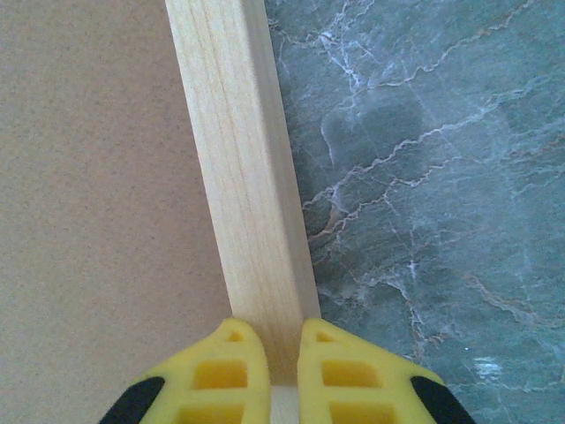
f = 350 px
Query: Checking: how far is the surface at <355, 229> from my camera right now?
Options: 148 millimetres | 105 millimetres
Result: 105 millimetres
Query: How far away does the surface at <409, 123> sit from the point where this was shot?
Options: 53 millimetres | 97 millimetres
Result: 97 millimetres
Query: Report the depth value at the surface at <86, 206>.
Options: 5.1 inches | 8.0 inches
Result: 5.1 inches
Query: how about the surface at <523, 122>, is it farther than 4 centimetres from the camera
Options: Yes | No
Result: Yes
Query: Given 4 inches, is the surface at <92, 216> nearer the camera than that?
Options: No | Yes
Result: No
